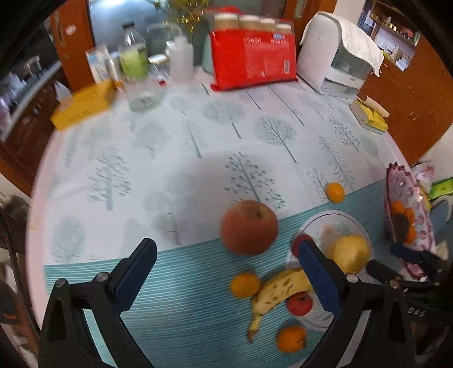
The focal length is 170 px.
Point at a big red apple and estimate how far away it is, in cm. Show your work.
Position in the image: (249, 227)
Opposite edges: (220, 225), (278, 230)
Size in the image = sqrt((278 - 220)^2 + (230 - 225)^2) = 58 px
Real size: about 6.6 cm
Distance = focal length * real size / size in the image = 170 * 6.6 / 58 = 19.3 cm
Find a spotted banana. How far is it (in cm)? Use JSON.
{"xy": [279, 289], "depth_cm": 17.3}
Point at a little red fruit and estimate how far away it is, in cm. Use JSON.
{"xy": [299, 303], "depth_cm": 16.6}
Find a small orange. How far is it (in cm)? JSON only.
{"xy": [245, 284], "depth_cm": 17.3}
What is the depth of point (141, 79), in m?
0.294
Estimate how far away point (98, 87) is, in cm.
30.0
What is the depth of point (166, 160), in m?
0.269
